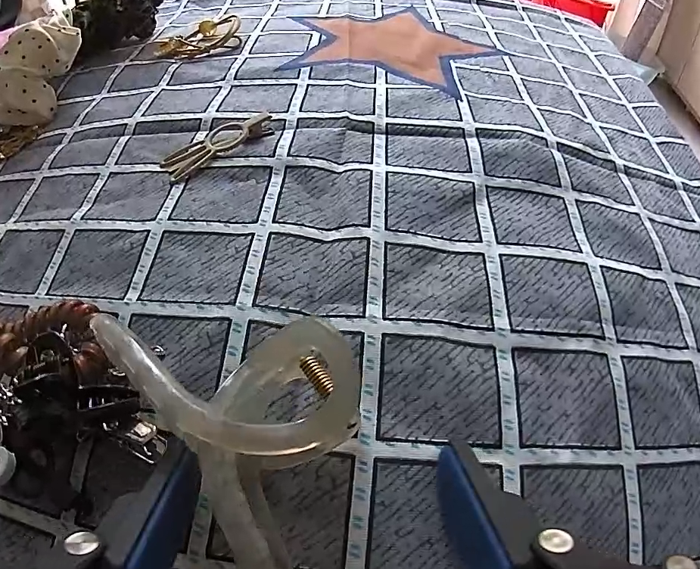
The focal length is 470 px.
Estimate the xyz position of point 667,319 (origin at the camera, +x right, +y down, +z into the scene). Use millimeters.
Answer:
(127, 10, 155)

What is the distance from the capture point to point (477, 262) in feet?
0.547

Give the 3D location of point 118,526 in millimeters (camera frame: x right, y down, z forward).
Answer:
(-42, 44, 69)

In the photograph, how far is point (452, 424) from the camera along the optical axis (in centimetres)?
12.9

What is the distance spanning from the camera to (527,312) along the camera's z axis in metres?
0.153

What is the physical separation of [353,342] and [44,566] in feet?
0.352

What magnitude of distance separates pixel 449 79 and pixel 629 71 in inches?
7.01

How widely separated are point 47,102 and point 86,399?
220mm

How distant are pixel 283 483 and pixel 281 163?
0.438ft

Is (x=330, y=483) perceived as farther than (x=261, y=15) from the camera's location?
No

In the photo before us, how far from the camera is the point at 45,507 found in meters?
0.106

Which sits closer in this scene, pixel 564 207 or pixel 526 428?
pixel 526 428

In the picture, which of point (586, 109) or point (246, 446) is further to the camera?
point (586, 109)

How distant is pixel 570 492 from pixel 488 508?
54 mm

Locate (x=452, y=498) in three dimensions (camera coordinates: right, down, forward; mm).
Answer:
(24, 48, 96)

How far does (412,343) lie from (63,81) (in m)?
0.303

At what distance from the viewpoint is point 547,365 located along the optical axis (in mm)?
142

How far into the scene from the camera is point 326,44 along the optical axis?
0.911 feet

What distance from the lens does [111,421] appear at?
0.116m

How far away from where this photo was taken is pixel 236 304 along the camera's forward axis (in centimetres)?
15.1

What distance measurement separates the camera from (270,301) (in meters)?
0.152

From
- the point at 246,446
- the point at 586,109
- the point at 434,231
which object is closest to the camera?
the point at 246,446

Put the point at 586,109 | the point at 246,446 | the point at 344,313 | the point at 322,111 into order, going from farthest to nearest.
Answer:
the point at 586,109, the point at 322,111, the point at 344,313, the point at 246,446
